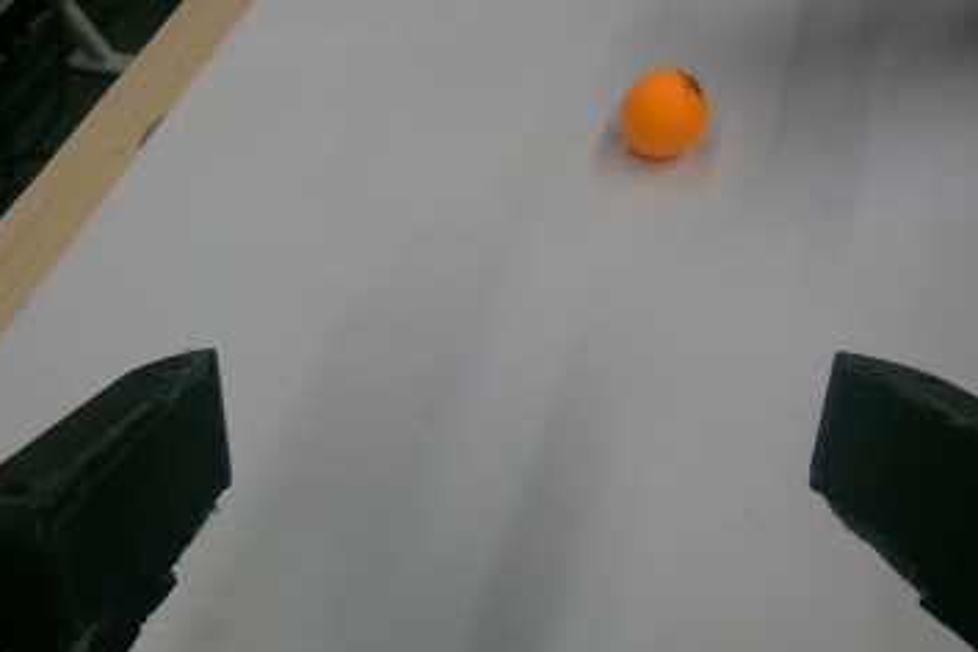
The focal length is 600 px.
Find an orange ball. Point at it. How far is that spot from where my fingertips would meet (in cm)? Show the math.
Where the fingertips would meet: pixel (518, 371), depth ~ 11.4 cm
Orange ball: pixel (664, 103), depth ~ 27.1 cm
Ahead = object depth - fingertip depth = 27.1 - 11.4 = 15.7 cm
Right of the fingertips ~ 8.0 cm
Down from the fingertips ~ -11.1 cm
Total distance = sqrt(ahead**2 + right**2 + down**2) = sqrt(15.7**2 + 8.0**2 + (-11.1)**2) = 20.8 cm
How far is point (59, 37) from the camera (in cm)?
174.2
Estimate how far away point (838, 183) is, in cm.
27.7
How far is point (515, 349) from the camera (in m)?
0.269
